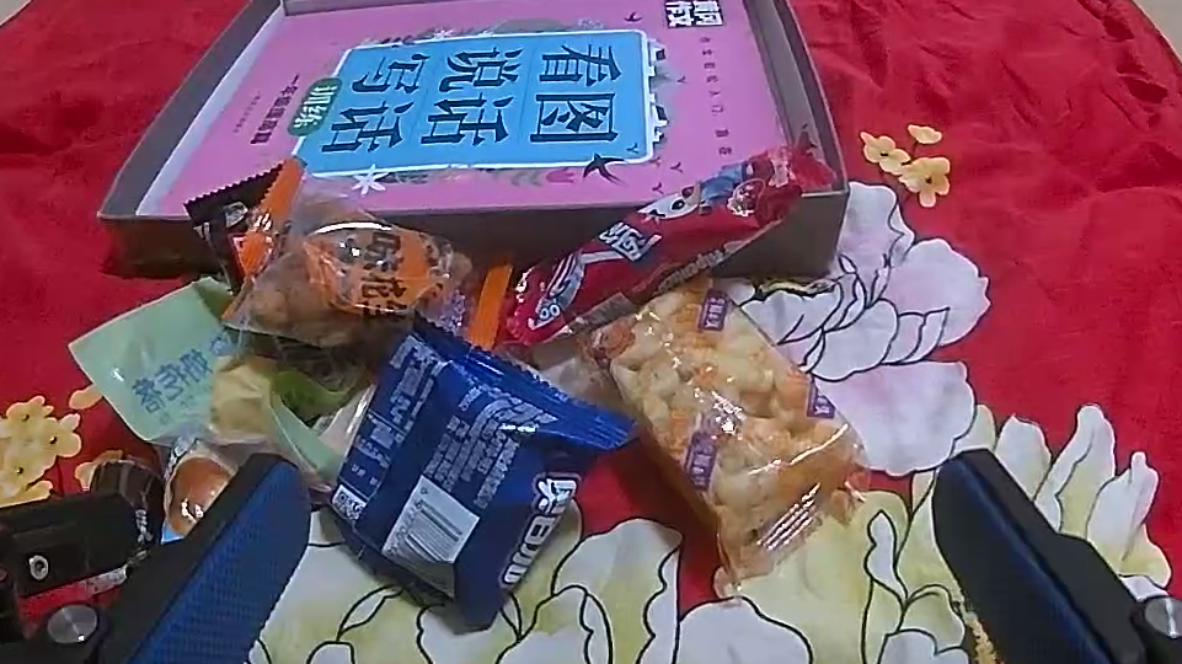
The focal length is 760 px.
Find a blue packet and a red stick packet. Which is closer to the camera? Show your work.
Blue packet: pixel (464, 464), depth ≈ 17.9 cm
Red stick packet: pixel (673, 242), depth ≈ 22.8 cm
Depths: 17.9 < 22.8
Closer to the camera: blue packet
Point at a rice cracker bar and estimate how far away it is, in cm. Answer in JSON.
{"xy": [722, 427], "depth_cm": 19.6}
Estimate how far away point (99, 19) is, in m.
0.441
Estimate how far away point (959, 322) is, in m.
0.245
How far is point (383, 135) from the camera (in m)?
0.332
